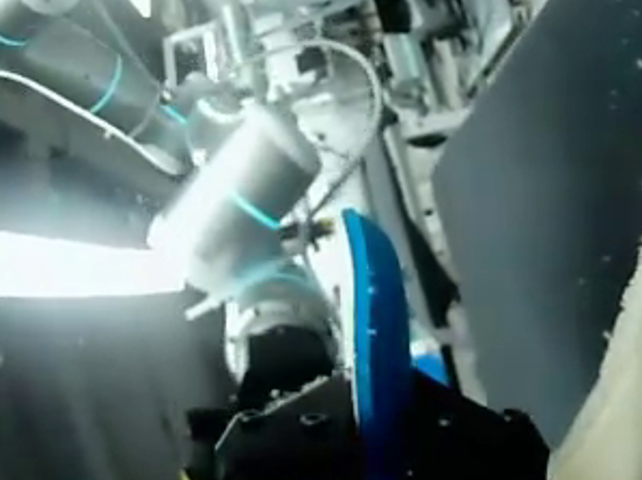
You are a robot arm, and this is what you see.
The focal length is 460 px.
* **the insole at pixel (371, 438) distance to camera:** 0.09 m.
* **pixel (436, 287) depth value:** 1.28 m.
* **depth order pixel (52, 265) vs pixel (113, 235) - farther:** Pixel (113, 235).
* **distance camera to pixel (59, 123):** 3.03 m.
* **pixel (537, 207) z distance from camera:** 0.31 m.
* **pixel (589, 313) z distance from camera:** 0.26 m.
